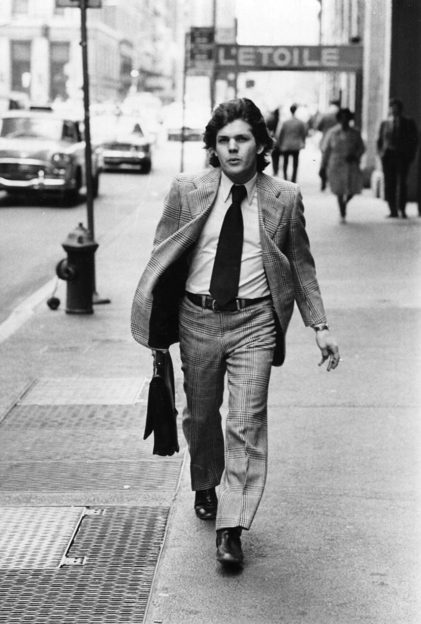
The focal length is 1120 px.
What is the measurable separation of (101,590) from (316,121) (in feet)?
101

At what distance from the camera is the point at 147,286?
4.57 metres

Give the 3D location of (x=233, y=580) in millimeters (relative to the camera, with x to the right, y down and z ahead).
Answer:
(86, 1007, 4215)

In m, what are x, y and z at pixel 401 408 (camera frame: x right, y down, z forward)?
(1.16, 0.59, 6.80)

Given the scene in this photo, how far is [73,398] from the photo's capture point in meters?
7.09

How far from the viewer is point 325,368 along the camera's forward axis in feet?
26.0

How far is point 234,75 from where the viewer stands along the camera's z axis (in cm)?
2636

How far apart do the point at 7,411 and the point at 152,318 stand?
2433 millimetres

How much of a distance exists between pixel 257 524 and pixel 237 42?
21076 millimetres

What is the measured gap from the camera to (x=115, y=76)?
77.0m

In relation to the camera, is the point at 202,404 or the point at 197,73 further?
the point at 197,73

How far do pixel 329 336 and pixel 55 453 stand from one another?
196 centimetres

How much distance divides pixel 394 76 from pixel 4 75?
44237 millimetres

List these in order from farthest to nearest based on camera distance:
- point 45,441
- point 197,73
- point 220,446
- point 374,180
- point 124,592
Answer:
point 197,73
point 374,180
point 45,441
point 220,446
point 124,592

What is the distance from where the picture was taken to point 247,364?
4.47m

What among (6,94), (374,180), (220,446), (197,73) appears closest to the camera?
(220,446)

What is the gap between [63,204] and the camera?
72.5ft

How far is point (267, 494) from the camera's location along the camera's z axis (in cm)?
523

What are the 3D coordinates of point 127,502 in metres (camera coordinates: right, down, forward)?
(-0.38, 0.87, 5.13)

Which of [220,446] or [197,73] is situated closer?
[220,446]

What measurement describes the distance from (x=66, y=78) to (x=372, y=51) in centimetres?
4785

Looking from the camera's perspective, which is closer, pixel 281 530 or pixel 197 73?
pixel 281 530

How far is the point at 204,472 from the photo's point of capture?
4816 millimetres
